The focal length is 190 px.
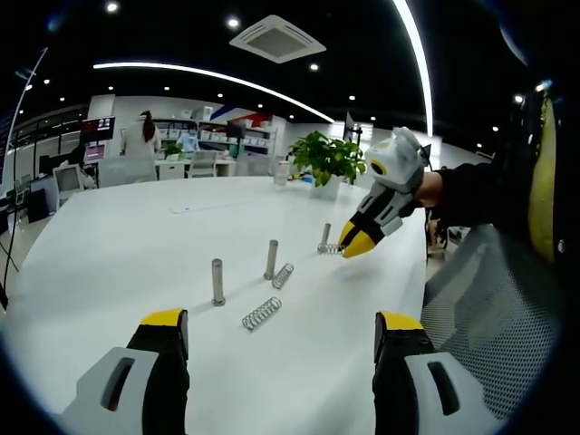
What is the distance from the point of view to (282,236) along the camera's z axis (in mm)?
424

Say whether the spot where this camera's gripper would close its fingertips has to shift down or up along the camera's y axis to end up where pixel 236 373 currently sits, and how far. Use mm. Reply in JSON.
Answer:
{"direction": "down", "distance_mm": 70}

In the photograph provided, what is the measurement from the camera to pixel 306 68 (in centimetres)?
300.1

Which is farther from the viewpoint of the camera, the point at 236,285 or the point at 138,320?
the point at 236,285

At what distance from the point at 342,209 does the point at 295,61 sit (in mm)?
3769

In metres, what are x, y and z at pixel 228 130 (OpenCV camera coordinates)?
(-1.274, -2.158, 3.878)

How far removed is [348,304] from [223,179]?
1.040 metres

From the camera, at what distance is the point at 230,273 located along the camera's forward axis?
26.9 centimetres

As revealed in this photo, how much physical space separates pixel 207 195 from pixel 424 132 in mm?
5885

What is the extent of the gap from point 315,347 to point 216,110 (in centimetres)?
677.3

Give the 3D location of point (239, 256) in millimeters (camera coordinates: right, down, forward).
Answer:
(-76, 53, 316)

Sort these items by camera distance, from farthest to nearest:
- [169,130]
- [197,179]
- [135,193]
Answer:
[169,130], [197,179], [135,193]

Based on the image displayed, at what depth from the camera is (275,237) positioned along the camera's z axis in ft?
1.349

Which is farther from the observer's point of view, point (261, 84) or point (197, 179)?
point (261, 84)

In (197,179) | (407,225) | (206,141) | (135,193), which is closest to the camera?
(135,193)

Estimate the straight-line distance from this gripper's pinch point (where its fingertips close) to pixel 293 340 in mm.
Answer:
83

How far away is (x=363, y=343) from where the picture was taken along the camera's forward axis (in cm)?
17.1

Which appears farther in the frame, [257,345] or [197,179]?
[197,179]

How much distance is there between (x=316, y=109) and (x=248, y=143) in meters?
2.524

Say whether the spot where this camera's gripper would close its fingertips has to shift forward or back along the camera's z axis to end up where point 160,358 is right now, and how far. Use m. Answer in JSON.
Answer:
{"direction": "back", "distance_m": 0.063}

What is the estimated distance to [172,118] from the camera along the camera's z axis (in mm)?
3967

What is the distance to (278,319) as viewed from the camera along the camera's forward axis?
20.0 centimetres

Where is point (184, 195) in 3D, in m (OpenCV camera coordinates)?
(-0.381, -0.114, 0.653)

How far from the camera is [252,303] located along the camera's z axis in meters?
0.219

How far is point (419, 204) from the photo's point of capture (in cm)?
23.1

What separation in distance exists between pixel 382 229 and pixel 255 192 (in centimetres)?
67.2

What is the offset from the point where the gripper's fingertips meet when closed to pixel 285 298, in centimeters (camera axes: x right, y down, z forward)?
(-0.3, 3.6, 12.0)
